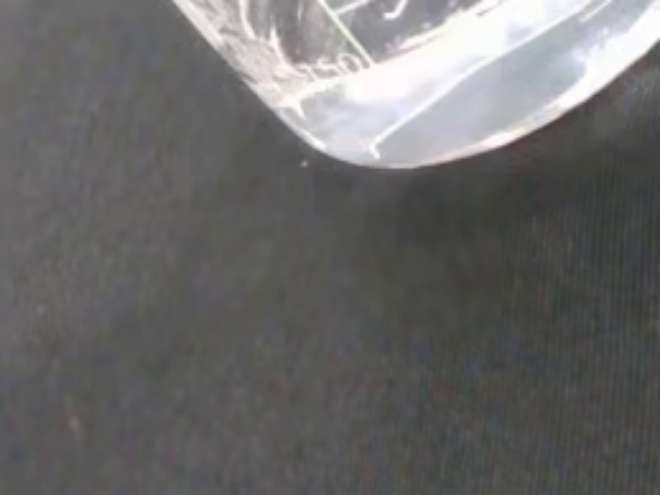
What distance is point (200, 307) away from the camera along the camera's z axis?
19.7 cm

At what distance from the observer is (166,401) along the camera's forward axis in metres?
0.189

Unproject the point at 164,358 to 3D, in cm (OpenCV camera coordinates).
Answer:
(-2.1, 1.4, 19.5)

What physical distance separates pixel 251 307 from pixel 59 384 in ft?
0.104

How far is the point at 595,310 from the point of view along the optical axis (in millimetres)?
158

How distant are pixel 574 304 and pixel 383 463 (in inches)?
0.99

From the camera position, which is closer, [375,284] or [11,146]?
[375,284]

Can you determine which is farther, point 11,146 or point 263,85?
point 11,146

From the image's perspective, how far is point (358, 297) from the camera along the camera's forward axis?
0.180m

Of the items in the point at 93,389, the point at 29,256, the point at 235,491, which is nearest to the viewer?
the point at 235,491

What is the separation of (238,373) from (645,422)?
0.055 m

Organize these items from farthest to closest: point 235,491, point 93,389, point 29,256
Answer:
1. point 29,256
2. point 93,389
3. point 235,491

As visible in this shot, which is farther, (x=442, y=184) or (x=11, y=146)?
(x=11, y=146)

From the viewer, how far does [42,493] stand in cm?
19.2

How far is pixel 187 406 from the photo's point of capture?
18.6cm

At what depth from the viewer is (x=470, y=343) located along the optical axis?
0.166 metres

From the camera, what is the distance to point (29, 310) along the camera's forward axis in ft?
0.723

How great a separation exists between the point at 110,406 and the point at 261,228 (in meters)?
0.030

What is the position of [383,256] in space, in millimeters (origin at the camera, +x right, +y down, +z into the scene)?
(6, 1, 182)

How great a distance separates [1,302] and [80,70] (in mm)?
49

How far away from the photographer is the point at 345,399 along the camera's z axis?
6.73 inches

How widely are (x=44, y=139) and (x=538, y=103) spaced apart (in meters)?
0.099

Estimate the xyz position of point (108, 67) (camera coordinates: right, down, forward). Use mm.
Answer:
(-36, -29, 251)
